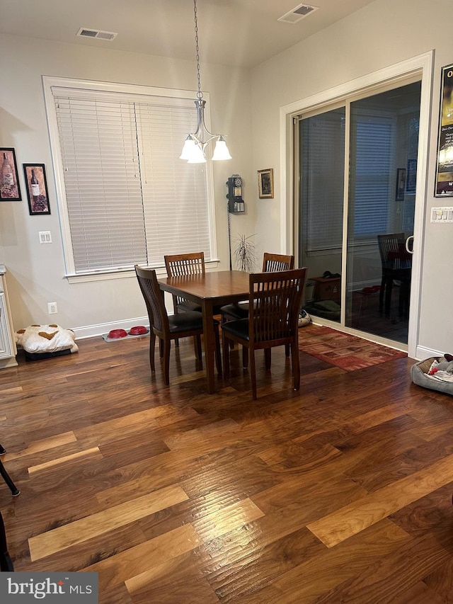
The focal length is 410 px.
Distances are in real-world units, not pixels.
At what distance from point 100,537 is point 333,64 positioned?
4.32 metres

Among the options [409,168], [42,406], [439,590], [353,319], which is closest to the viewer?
[439,590]

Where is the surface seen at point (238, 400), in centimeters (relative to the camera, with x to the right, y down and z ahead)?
(8, 71, 299)

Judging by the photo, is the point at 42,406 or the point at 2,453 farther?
the point at 42,406

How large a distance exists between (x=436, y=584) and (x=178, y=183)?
4.49 meters

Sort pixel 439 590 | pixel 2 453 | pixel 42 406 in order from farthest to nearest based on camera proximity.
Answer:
1. pixel 42 406
2. pixel 2 453
3. pixel 439 590

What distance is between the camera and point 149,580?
1549 mm

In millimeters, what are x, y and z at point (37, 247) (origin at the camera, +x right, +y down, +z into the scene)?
(-1959, -566, 4301)

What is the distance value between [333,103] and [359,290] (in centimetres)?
194

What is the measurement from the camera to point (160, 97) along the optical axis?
4.72m

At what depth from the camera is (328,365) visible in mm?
3553

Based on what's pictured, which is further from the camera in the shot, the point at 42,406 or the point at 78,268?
the point at 78,268

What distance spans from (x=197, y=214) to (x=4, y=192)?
214 cm

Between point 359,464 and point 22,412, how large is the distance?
7.50 ft

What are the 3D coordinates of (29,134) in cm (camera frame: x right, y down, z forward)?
(-196, -167, 412)

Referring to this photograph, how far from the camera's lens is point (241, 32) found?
4047 mm

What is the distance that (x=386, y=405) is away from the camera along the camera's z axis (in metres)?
2.81

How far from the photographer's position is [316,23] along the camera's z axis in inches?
155

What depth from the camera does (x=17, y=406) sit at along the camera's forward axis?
3.04 meters

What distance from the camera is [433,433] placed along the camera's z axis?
244cm

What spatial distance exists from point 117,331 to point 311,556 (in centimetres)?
351

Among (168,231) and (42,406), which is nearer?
(42,406)

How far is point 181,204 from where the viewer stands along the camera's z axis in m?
5.08
